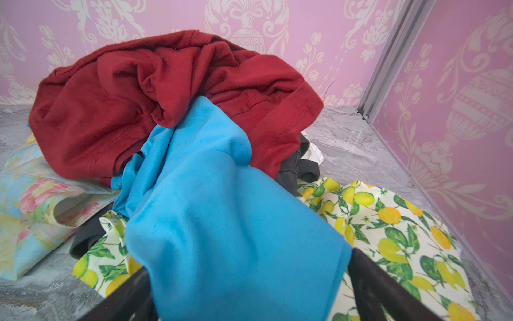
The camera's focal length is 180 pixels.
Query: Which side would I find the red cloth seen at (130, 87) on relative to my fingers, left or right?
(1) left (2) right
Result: 1
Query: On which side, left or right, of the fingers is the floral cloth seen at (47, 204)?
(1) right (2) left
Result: 2
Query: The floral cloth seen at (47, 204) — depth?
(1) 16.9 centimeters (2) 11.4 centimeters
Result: 1
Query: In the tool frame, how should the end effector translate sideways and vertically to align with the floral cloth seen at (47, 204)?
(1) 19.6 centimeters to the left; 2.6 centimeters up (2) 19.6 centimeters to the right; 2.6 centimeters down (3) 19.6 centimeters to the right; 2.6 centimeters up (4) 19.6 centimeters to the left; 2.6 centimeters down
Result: 4
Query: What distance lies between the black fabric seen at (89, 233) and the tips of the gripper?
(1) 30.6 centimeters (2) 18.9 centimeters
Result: 2
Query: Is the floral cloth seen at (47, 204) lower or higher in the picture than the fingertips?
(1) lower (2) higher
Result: 2
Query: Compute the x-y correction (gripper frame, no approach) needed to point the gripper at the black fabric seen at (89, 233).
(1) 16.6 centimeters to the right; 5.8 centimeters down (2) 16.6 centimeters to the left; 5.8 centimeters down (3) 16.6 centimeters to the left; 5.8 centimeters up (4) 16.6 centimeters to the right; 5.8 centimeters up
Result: 2
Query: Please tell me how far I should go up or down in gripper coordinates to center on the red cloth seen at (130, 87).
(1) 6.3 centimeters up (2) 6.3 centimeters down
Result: 1
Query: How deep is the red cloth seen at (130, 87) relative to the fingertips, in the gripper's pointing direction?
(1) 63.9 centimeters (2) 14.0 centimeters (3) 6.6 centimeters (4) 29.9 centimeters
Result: 2
